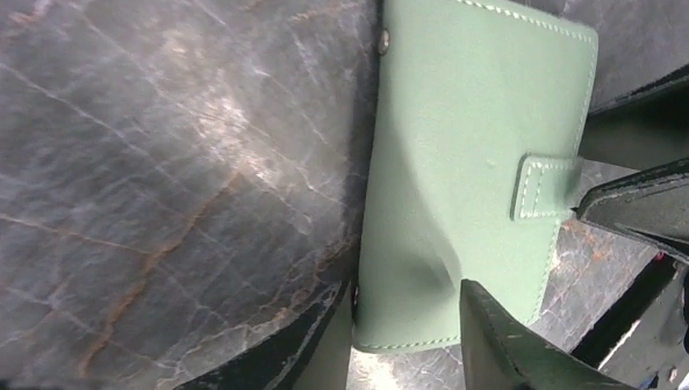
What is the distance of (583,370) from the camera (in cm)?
7.8

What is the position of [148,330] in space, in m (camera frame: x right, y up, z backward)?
(-0.046, -0.032, -0.124)

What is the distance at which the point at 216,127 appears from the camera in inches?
4.79

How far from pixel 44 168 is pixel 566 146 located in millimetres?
144

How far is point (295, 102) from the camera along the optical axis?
130mm

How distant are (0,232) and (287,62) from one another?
6.9 cm

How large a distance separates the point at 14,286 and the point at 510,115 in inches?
5.07

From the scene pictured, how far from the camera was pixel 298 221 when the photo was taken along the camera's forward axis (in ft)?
0.46

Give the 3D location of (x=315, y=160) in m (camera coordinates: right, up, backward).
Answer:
(-0.007, 0.009, -0.137)

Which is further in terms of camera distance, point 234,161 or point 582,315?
point 582,315

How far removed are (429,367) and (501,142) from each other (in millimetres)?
89

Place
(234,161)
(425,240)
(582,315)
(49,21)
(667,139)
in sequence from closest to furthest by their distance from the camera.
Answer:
(49,21), (234,161), (425,240), (667,139), (582,315)

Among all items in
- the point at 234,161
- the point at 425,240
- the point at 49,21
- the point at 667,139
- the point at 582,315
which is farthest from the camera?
the point at 582,315

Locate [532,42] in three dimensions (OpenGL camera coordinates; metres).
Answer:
(0.055, 0.045, -0.145)

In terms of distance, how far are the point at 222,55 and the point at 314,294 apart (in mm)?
69

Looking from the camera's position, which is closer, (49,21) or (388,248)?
(49,21)

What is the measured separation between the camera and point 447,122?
139mm

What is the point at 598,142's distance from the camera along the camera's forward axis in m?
0.18

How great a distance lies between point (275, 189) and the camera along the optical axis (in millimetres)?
133

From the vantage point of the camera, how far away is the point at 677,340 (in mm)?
313

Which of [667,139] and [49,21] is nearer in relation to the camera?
[49,21]

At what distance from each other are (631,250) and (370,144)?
182 mm

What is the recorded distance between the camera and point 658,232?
15.5 cm
